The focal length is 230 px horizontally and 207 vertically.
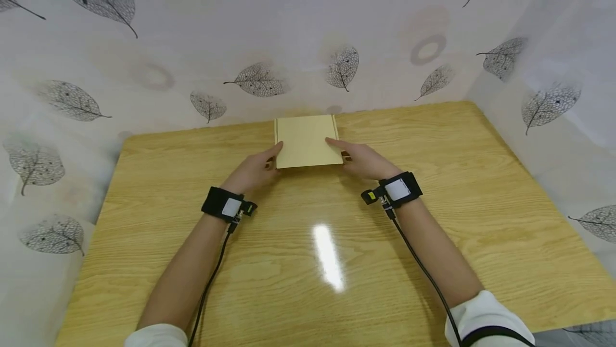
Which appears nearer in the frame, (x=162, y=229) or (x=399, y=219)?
(x=399, y=219)

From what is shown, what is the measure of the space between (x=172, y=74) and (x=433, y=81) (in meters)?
0.609

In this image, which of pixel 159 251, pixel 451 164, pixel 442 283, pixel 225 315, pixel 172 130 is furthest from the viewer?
pixel 172 130

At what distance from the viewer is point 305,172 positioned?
552 millimetres

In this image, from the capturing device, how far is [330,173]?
1.788 ft

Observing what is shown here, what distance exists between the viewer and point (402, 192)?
38.1 centimetres

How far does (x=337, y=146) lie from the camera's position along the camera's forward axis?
502 millimetres

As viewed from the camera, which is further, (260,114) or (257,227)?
(260,114)

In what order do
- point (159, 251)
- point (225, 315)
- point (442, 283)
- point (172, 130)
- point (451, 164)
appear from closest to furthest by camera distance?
point (442, 283)
point (225, 315)
point (159, 251)
point (451, 164)
point (172, 130)

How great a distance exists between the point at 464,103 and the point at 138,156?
0.883 metres

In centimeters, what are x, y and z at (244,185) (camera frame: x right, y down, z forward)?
(-11.8, 2.5, 41.8)

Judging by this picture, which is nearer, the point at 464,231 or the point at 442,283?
the point at 442,283

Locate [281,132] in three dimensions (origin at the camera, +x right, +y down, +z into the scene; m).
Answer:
(-0.065, -0.108, 0.544)

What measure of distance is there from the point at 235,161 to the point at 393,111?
464mm

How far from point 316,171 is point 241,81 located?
0.279 meters

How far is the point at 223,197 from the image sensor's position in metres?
0.384

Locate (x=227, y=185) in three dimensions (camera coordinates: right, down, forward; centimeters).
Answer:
(-14.9, 2.4, 41.6)

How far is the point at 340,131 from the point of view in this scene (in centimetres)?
62.1

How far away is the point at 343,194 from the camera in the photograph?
20.53 inches

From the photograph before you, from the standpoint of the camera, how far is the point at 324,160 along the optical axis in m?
0.500

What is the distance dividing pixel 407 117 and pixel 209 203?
0.560 meters

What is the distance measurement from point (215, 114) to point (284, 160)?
0.246m

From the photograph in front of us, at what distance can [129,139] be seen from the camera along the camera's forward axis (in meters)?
0.610
